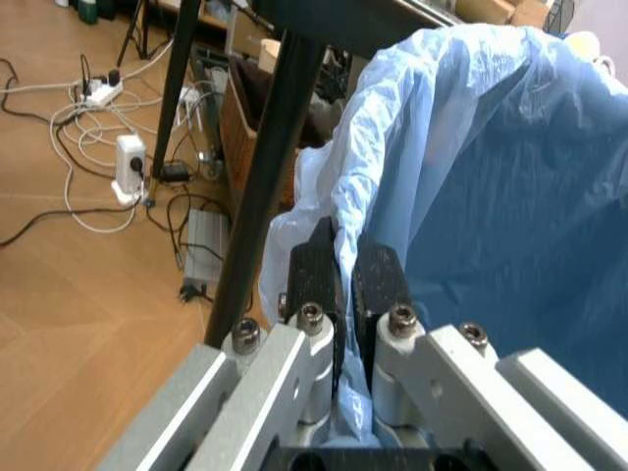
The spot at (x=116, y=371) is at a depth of 758 millimetres.
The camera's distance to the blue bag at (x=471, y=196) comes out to 191 millimetres.
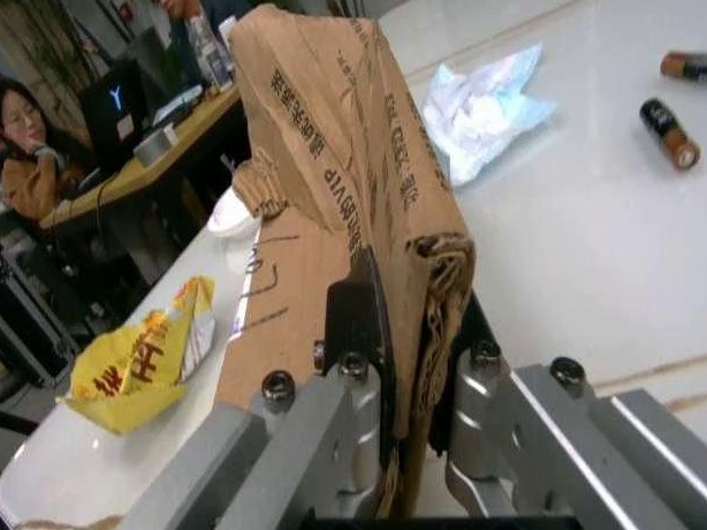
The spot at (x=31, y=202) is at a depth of 1592 millimetres.
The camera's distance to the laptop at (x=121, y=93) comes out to 1499 millimetres.
